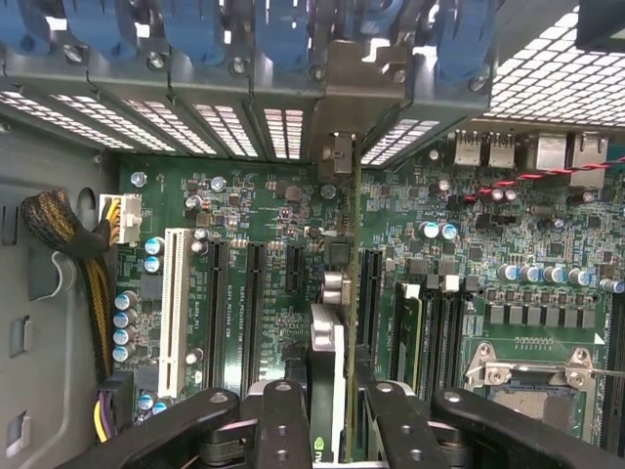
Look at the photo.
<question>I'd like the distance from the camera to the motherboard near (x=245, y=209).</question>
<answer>8.1 inches.</answer>
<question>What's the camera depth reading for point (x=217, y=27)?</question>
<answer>3.4 inches.</answer>
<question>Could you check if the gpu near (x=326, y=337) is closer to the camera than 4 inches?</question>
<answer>No.</answer>
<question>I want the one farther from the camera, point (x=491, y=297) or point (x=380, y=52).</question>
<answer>Point (x=491, y=297).</answer>
